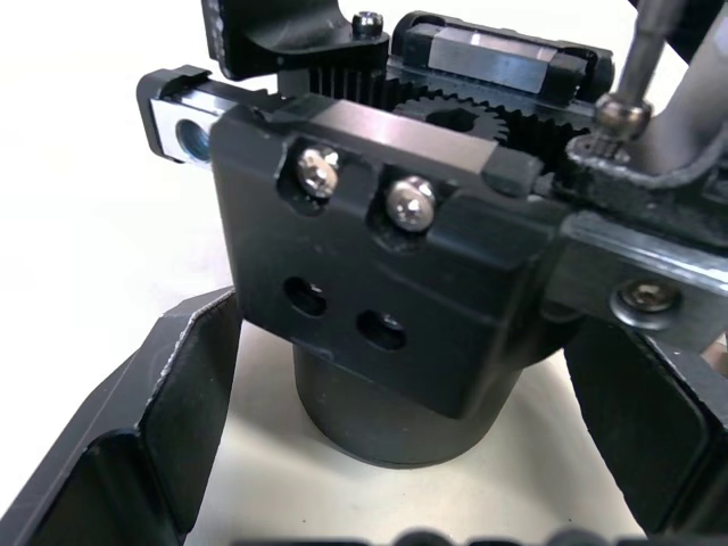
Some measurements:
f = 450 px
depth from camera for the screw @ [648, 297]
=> Close to 49 mm.
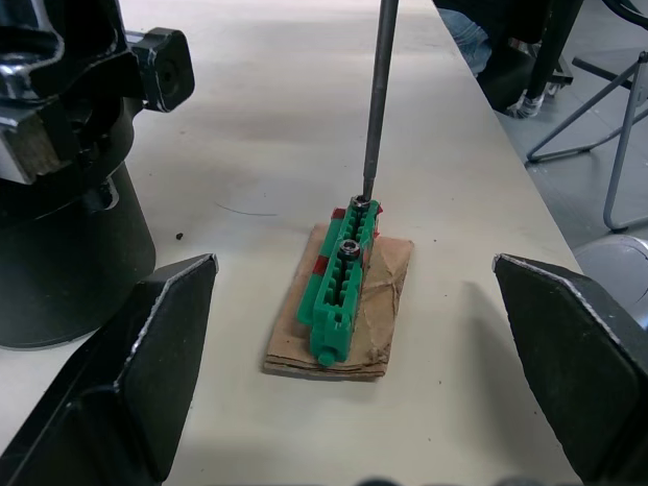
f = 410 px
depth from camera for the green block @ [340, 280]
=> Close to 100 mm.
